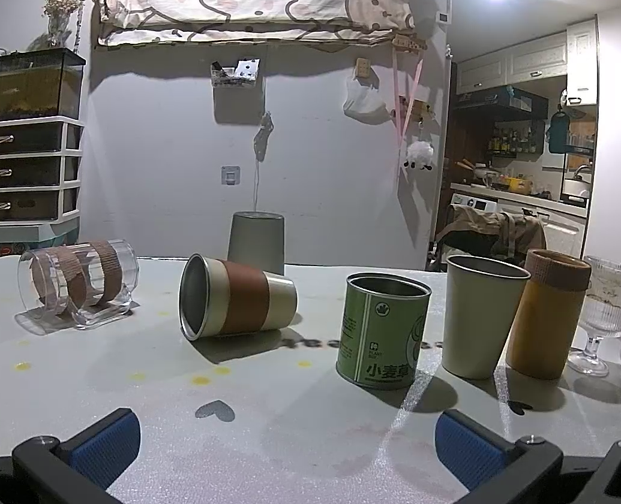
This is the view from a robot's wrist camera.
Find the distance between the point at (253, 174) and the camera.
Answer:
1346 millimetres
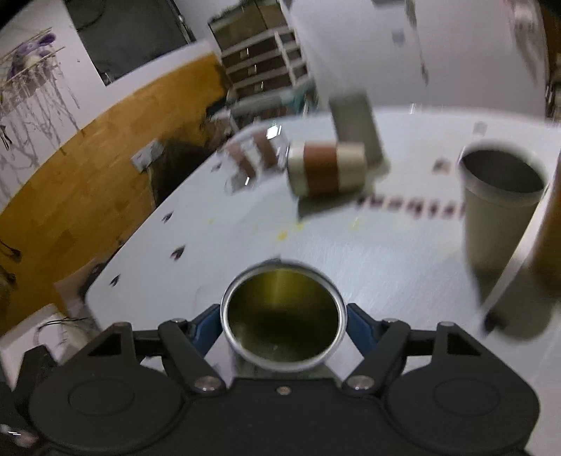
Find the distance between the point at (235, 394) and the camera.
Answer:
53 millimetres
